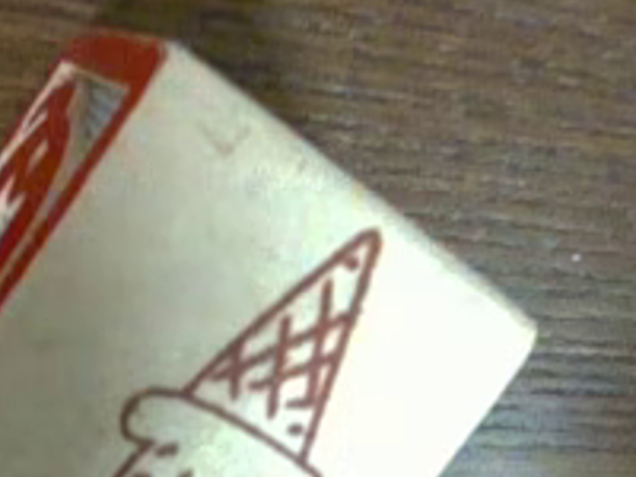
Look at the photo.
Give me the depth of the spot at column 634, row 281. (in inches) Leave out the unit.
4.3
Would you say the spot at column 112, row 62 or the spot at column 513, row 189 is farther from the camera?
spot at column 513, row 189
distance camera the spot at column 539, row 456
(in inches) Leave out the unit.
4.3
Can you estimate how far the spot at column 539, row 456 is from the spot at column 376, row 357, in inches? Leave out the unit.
2.0
